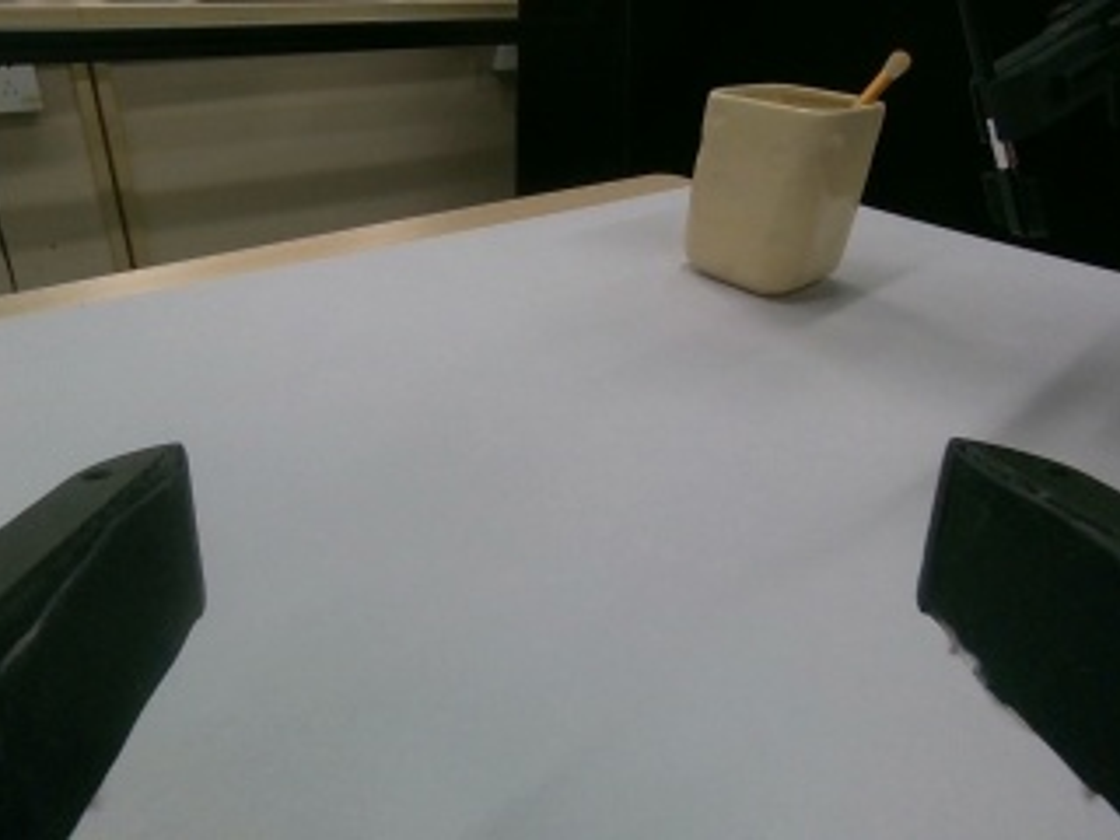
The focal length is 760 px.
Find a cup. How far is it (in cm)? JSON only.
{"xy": [789, 138], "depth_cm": 41.9}
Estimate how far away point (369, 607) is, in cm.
24.0
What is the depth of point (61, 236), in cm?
139.0
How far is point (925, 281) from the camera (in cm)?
50.4
